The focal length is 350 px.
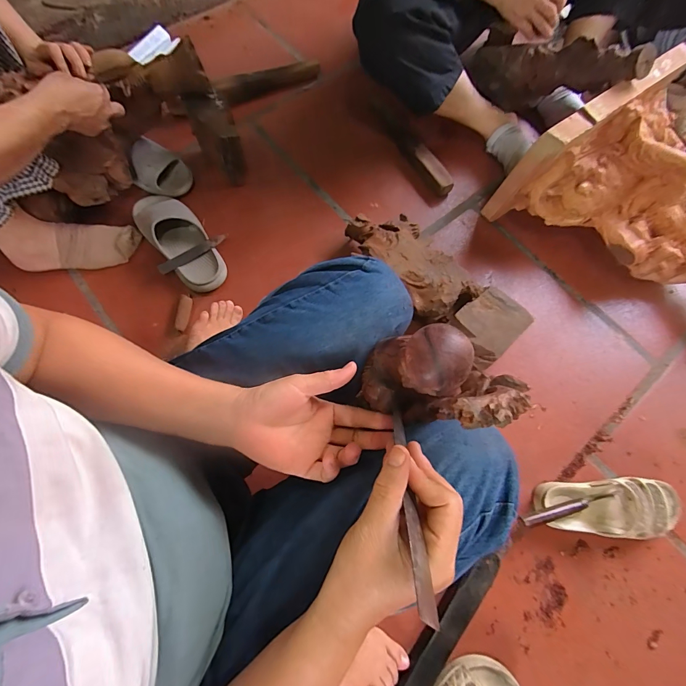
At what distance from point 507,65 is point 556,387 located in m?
0.704

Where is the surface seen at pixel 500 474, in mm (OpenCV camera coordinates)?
(139, 116, 312)

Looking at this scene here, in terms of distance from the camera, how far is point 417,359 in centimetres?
24.9

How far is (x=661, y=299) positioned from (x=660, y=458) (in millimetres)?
337

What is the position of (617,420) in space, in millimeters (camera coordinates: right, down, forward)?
(502, 142, 648)

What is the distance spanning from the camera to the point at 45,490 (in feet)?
0.662

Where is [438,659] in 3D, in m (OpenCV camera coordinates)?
(0.133, 0.438, 0.489)

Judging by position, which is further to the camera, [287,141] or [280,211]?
[287,141]

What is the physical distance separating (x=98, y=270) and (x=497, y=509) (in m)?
0.780

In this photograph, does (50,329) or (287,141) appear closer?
(50,329)

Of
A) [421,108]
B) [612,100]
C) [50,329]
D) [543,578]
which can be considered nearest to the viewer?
[50,329]

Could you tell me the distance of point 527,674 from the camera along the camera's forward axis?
0.509 metres

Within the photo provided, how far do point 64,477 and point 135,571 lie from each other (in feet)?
0.244

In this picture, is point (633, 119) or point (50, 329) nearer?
point (50, 329)

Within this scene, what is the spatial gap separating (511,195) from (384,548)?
2.328 feet

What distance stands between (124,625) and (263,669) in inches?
4.25

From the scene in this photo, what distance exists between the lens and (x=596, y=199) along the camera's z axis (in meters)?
0.670

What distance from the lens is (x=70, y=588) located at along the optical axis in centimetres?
19.7

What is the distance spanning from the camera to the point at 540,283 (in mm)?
753

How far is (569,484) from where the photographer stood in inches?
23.13

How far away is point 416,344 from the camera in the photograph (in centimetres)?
25.5

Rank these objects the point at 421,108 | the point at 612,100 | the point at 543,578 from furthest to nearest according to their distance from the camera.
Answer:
the point at 421,108 → the point at 612,100 → the point at 543,578

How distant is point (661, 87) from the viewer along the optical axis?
2.210 ft
